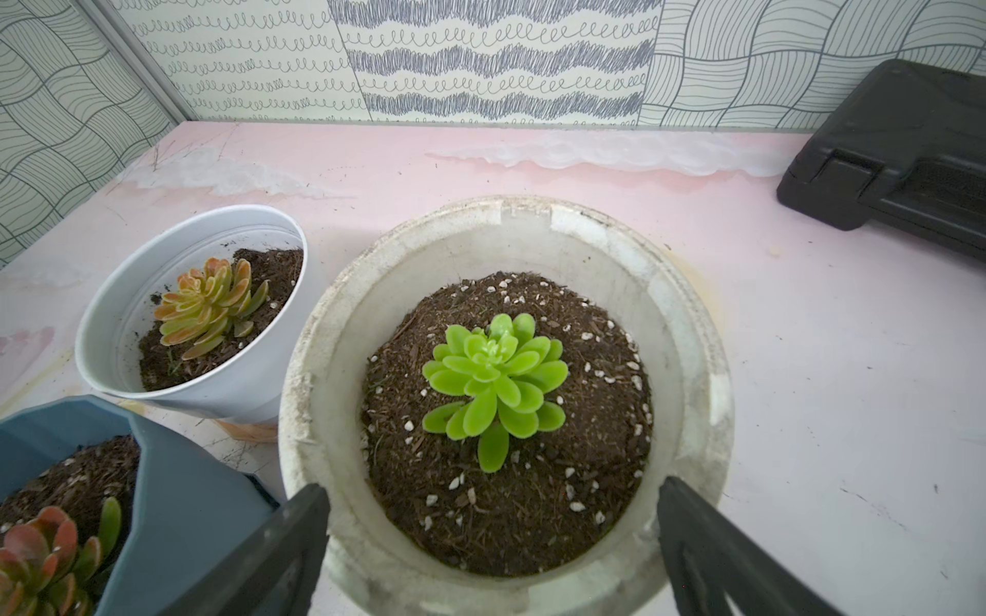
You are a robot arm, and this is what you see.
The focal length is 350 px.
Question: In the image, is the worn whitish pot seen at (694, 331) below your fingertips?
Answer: no

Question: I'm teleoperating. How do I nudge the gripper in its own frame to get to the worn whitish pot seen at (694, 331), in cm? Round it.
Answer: right by 8 centimeters; up by 2 centimeters; forward by 5 centimeters

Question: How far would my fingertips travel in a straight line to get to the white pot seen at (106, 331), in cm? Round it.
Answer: 26 centimeters

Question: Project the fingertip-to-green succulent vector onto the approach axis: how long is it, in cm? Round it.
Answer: 5 centimeters

